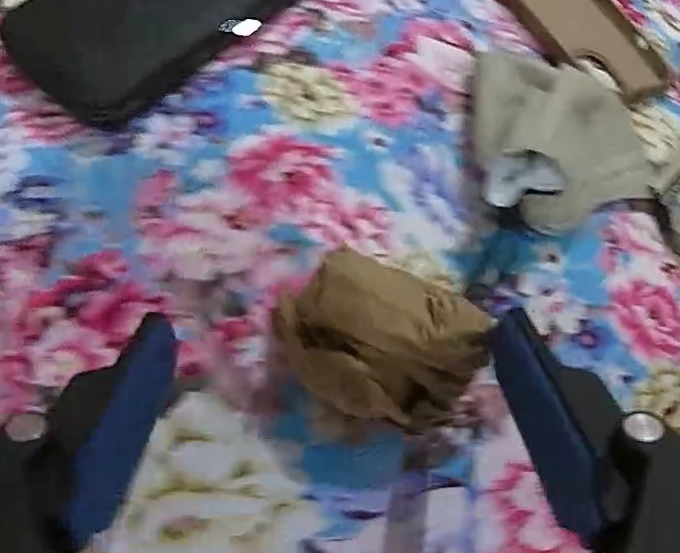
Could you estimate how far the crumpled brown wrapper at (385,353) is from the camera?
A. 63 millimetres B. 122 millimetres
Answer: B.
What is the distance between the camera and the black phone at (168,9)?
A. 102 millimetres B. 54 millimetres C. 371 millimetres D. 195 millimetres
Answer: D.
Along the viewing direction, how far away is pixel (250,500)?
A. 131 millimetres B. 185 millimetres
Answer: A.
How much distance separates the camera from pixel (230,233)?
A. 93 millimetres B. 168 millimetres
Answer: B.
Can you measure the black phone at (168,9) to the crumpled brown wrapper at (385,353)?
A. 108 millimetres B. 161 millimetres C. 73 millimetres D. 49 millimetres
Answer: B.
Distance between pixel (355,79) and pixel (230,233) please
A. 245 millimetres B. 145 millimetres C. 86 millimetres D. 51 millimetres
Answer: C.
